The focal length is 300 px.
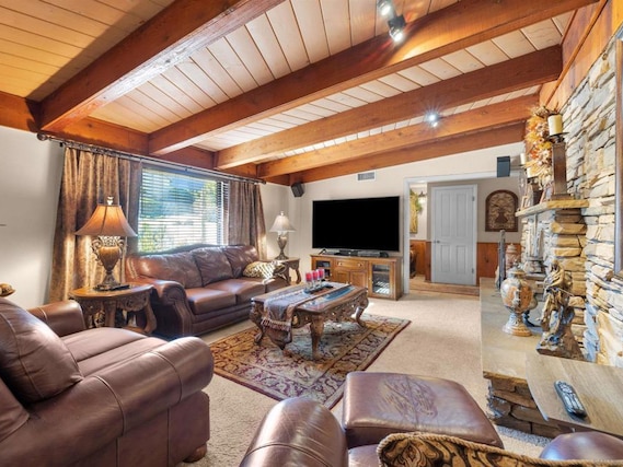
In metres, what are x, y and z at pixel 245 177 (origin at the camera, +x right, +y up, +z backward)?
(-1.11, 0.93, -4.95)

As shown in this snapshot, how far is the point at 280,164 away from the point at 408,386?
4.44 m

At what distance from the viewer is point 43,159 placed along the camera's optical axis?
2.70 metres

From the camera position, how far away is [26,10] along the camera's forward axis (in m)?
1.57

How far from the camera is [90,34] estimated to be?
1.78 m

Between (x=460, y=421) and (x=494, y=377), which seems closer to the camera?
(x=460, y=421)

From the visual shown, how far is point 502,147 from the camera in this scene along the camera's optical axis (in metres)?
4.60

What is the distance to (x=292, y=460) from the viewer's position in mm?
655

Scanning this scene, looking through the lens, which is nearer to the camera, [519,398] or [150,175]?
[519,398]

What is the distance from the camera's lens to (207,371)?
1421mm

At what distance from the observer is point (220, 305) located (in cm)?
322

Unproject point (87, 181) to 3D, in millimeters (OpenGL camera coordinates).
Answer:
(-2304, 536, -2944)

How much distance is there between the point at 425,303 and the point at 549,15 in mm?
3794

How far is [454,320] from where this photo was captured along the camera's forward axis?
3.81 m

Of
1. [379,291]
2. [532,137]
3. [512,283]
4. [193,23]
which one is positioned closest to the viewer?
[193,23]

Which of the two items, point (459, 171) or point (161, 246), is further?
point (459, 171)

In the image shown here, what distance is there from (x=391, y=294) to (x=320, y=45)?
12.8ft

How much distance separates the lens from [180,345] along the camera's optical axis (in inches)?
54.8

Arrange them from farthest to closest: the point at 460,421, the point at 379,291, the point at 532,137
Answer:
the point at 379,291 > the point at 532,137 > the point at 460,421

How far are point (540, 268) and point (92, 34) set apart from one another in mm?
4044

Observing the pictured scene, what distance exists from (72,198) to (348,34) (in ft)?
9.50

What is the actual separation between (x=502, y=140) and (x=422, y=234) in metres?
3.43

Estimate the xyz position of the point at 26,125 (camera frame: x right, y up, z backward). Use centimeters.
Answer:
(-257, 97, -256)
